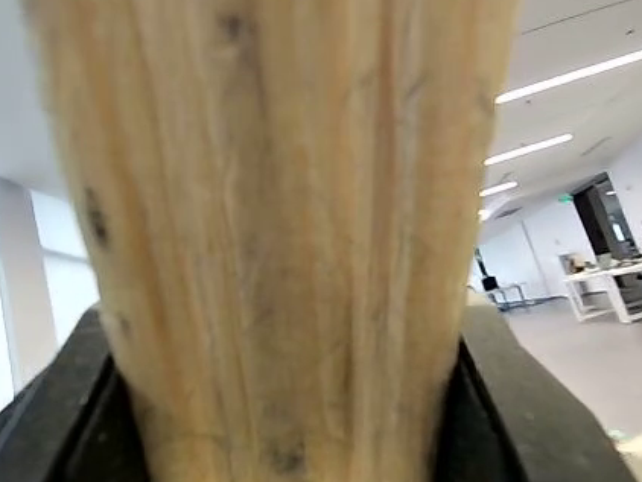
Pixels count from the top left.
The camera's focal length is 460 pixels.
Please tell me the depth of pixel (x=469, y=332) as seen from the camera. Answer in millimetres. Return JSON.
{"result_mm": 70}
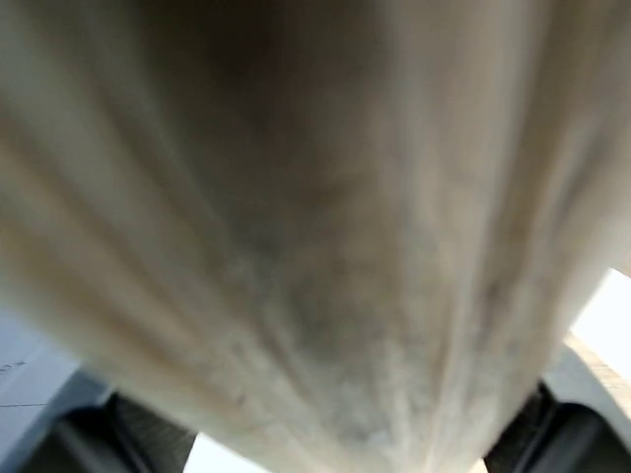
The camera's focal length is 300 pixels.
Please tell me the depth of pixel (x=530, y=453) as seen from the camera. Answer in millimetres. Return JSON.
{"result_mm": 61}
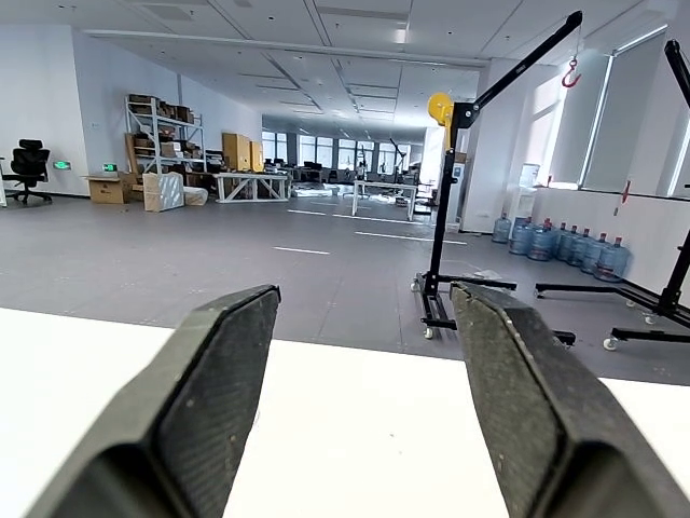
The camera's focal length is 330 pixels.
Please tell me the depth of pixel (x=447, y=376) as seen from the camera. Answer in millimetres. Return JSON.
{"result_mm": 357}
